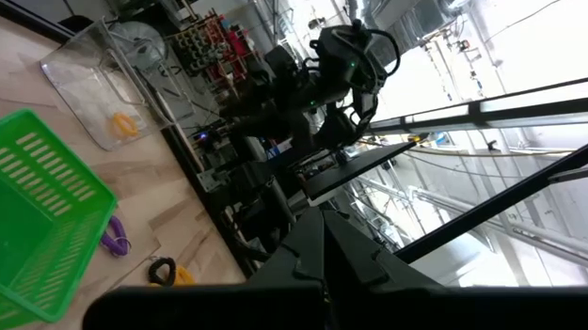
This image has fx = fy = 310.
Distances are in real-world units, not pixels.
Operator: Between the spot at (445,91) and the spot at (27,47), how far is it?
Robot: 324 centimeters
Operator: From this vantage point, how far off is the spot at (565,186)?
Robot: 246 centimeters
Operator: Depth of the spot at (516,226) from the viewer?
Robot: 293 centimeters
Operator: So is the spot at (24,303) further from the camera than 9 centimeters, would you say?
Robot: Yes
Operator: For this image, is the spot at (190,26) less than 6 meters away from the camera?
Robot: Yes
